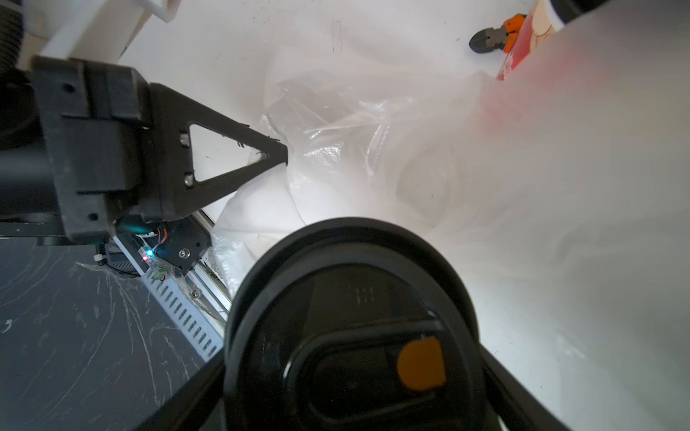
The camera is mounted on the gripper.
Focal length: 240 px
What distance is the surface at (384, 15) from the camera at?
13.1 in.
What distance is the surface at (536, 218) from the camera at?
10.9 in.
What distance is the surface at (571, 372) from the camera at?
10.2 in.
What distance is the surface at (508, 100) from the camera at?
11.6 in.
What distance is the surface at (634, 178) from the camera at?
10.4 in.
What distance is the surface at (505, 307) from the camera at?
10.8 in.
